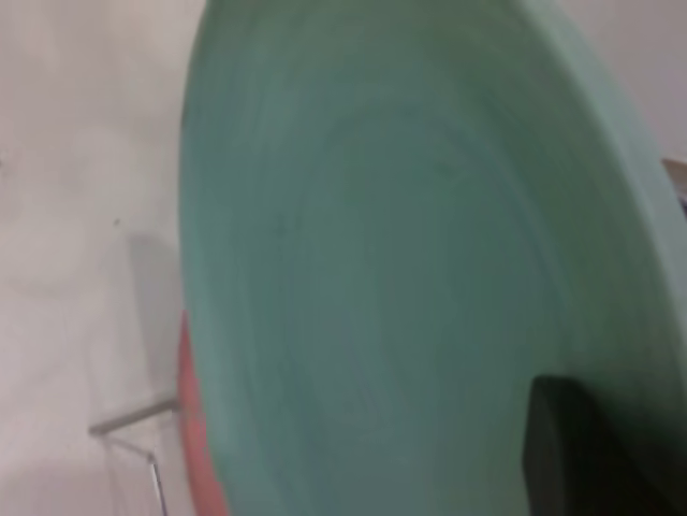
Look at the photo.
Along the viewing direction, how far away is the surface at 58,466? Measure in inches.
approx. 12.5 in
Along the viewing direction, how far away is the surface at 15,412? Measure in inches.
approx. 12.4 in
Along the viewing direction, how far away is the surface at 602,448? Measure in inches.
approx. 3.9 in
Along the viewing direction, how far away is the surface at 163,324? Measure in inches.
approx. 14.1 in
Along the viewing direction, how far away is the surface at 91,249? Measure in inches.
approx. 13.8 in
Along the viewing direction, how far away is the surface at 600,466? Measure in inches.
approx. 3.7 in
